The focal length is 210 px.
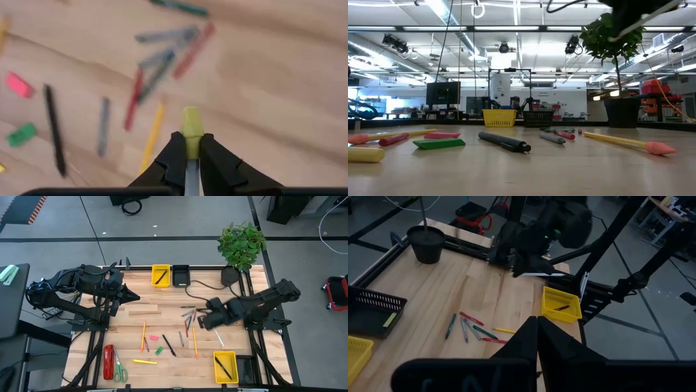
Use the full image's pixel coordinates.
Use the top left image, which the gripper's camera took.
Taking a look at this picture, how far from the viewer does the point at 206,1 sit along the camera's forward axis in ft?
0.96

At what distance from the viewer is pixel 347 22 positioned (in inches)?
10.37

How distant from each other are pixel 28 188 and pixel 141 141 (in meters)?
0.21

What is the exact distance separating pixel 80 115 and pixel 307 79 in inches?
12.58

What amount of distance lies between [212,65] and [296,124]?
0.434ft

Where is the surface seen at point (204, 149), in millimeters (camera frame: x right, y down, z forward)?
(13, 21, 87)

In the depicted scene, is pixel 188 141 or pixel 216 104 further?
pixel 216 104

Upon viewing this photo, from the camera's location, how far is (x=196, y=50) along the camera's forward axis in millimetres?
293

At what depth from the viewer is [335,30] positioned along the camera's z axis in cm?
26.5

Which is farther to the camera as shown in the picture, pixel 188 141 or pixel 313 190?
pixel 188 141

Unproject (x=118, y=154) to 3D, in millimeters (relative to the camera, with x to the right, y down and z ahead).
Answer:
(-82, 84, 309)

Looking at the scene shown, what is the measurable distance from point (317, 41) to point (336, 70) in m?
0.04

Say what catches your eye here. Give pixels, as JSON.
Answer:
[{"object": "pale pencil", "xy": [191, 153]}]

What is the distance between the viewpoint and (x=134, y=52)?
308 millimetres

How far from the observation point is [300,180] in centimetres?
26.8

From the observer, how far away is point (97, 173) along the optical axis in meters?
0.32

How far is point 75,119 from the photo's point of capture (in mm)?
322

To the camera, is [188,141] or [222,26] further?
[222,26]
